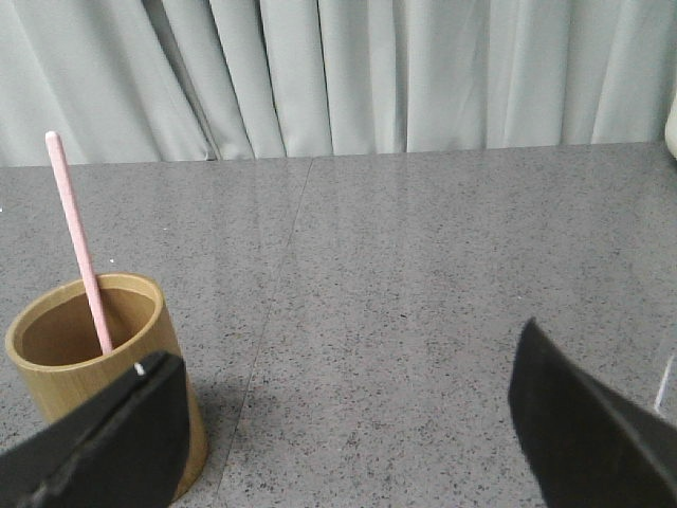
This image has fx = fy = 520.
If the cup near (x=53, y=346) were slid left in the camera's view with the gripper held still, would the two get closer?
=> No.
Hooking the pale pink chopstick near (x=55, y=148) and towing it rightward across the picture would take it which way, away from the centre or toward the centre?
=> Toward the centre.
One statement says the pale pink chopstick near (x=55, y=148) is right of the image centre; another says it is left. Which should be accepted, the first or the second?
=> The second.
